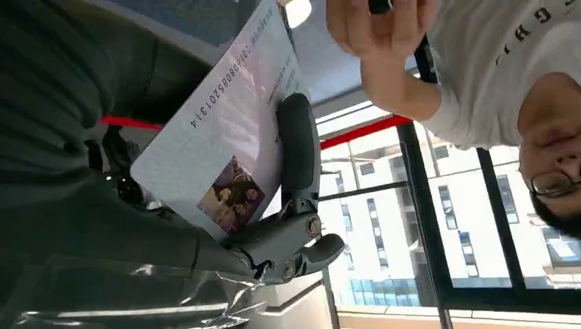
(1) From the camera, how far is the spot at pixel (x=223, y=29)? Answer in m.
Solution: 1.80 m
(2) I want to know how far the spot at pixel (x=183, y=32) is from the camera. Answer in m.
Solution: 1.76 m
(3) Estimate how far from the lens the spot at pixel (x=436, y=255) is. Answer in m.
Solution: 2.96 m
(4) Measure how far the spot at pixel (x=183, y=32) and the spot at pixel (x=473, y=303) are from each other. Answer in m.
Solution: 3.37 m
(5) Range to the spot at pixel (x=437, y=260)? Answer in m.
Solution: 2.95 m
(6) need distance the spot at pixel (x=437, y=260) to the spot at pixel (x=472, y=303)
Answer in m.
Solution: 0.49 m
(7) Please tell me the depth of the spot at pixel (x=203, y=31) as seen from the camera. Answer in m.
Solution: 1.79 m
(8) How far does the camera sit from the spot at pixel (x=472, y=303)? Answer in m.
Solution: 2.83 m
